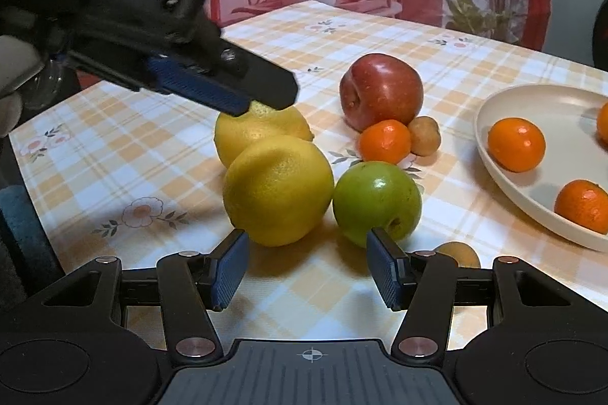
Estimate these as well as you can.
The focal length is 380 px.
Let's figure out how wide the yellow-green fruit at (x=278, y=185) is. Use centimetres.

5.8

What's the spatial distance between the beige plate at (x=566, y=112) and the yellow-green fruit at (x=278, y=185) (centimetres)?

26.3

Which is the more faraway one, the green apple at (x=374, y=194) or the beige plate?

beige plate

